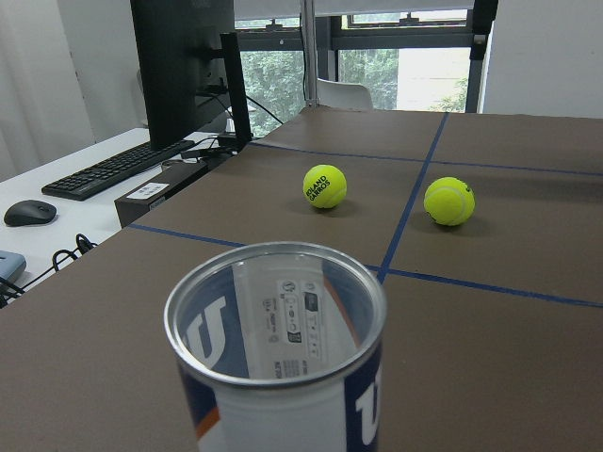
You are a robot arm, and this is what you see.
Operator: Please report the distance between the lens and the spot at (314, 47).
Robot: 49.2 inches
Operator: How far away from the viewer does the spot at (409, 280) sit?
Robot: 20.3 inches
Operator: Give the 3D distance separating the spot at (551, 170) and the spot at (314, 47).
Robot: 29.4 inches
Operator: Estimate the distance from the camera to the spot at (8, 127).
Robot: 86.0 inches
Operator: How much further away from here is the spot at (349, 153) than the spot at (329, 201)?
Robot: 10.1 inches
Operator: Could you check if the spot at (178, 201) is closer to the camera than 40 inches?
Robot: yes
